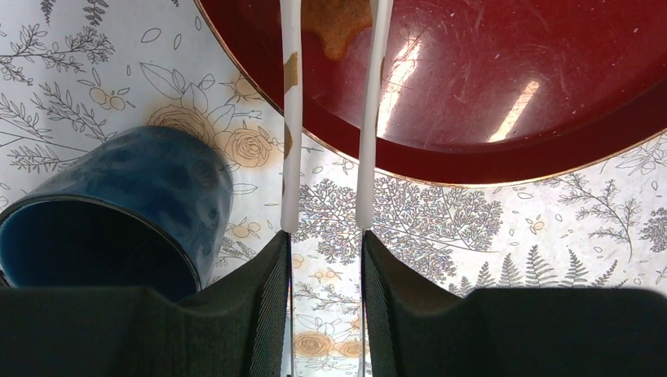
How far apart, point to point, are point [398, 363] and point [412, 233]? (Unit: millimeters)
185 millimeters
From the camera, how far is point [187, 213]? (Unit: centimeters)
15.9 centimeters
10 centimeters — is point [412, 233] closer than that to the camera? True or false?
false
